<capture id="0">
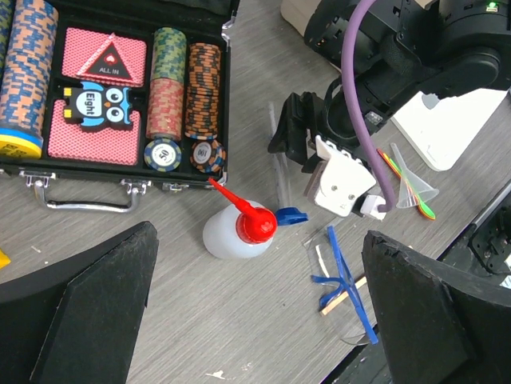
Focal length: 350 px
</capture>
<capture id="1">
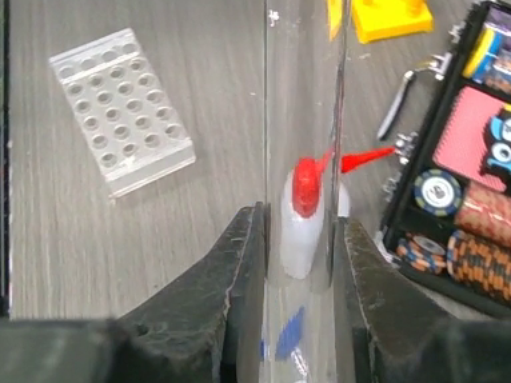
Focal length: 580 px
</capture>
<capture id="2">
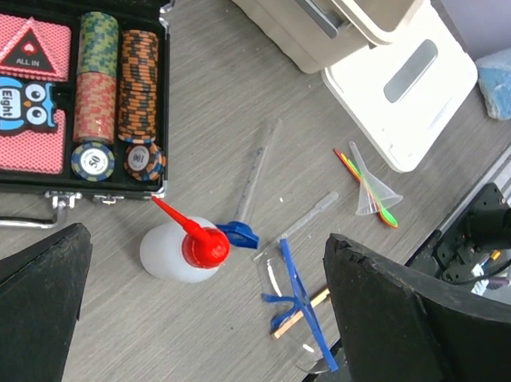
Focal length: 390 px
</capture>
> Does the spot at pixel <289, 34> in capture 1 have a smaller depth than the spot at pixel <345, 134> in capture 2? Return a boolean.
True
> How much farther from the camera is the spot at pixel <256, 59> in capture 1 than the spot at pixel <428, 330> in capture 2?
0.474 m.
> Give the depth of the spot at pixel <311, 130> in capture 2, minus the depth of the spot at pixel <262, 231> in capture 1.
0.422 m.
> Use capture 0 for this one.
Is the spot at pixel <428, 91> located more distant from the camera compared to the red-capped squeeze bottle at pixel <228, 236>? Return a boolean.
False
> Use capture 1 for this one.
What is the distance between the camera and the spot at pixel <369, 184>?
About 0.505 m.
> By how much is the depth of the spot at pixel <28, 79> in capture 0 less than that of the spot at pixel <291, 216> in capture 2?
0.155 m.
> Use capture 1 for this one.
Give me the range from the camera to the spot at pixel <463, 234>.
About 0.449 m.
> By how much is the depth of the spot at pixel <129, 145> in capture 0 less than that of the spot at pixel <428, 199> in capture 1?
0.065 m.
